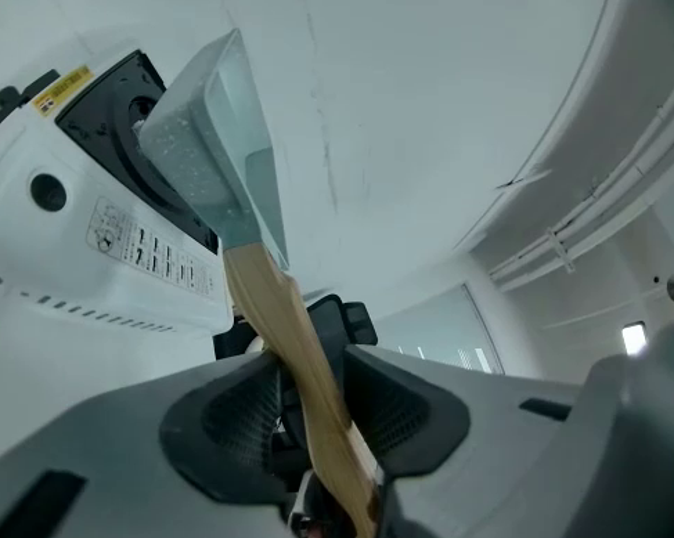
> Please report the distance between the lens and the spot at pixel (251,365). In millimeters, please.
78
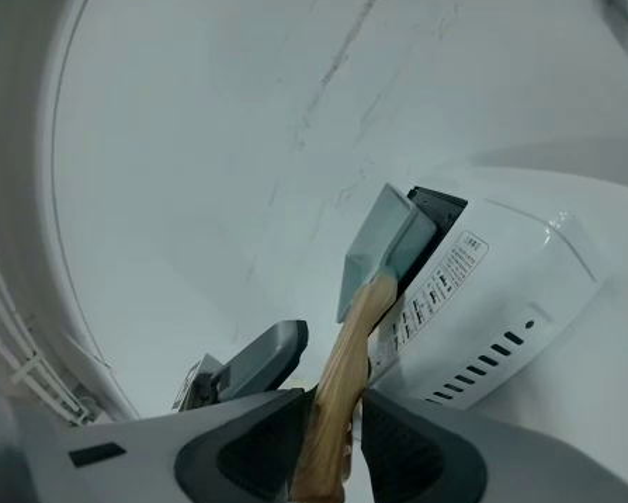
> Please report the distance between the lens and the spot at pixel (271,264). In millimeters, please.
669
